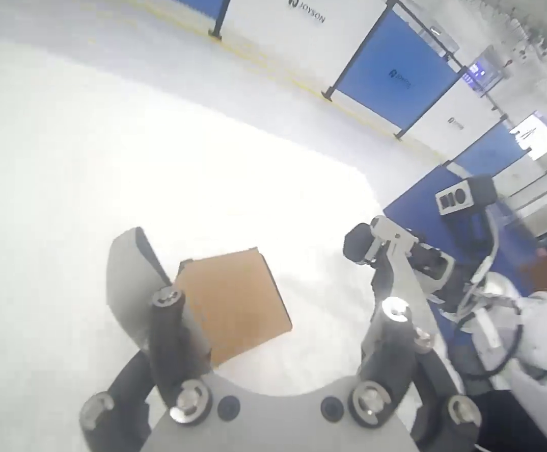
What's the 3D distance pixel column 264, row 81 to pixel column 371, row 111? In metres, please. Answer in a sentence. The distance of pixel column 264, row 81 from pixel column 371, row 111 is about 1.73 meters.
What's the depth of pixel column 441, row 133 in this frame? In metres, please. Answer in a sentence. From the viewpoint of this photo, pixel column 441, row 133 is 3.79 meters away.
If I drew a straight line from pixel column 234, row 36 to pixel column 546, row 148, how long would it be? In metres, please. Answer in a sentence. The real-world distance between pixel column 234, row 36 and pixel column 546, row 148 is approximately 5.74 meters.
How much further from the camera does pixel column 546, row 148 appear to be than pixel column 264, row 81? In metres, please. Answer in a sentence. The depth of pixel column 546, row 148 exceeds that of pixel column 264, row 81 by 1.50 meters.
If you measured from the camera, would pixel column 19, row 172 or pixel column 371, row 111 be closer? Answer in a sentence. Of the two, pixel column 19, row 172 and pixel column 371, row 111, the one nearest the camera is pixel column 19, row 172.
